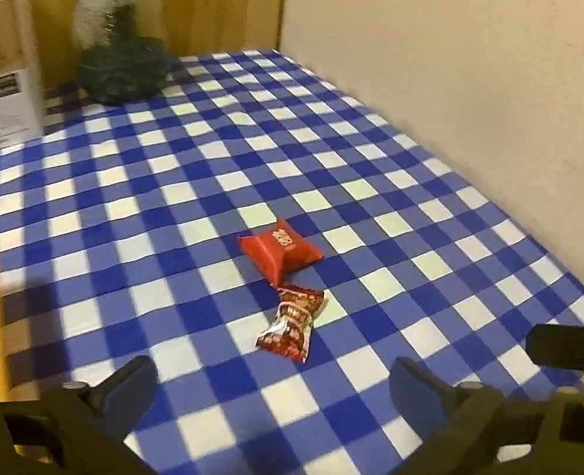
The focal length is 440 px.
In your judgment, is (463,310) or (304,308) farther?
(463,310)

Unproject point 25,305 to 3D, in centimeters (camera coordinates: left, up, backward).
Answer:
(19.7, -4.9, -28.0)

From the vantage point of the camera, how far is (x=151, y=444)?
221 mm

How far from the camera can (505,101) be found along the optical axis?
388 millimetres

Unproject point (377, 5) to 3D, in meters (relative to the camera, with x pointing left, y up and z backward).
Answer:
(-0.109, 0.293, -0.493)

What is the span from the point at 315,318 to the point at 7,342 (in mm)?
221

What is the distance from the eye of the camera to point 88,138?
449 mm

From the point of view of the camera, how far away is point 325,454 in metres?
0.228

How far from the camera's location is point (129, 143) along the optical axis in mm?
448

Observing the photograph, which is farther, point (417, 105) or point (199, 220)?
point (417, 105)

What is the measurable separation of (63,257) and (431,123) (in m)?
0.413

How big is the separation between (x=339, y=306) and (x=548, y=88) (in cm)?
27.8

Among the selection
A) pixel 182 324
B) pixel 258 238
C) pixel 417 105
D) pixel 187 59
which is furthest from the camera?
pixel 187 59

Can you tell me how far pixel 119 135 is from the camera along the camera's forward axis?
0.458 meters

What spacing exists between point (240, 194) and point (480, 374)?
0.838 feet

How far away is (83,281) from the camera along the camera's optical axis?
30.4 centimetres

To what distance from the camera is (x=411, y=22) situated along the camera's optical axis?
1.503 ft

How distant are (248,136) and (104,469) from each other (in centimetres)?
44.3

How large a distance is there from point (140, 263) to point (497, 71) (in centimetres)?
37.7

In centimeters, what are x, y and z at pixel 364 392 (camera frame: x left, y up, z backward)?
(-4.6, -9.6, -26.2)

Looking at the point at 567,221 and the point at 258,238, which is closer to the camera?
the point at 258,238

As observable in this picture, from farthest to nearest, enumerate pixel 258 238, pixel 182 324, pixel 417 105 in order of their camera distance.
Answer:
pixel 417 105 → pixel 258 238 → pixel 182 324

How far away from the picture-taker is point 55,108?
500mm
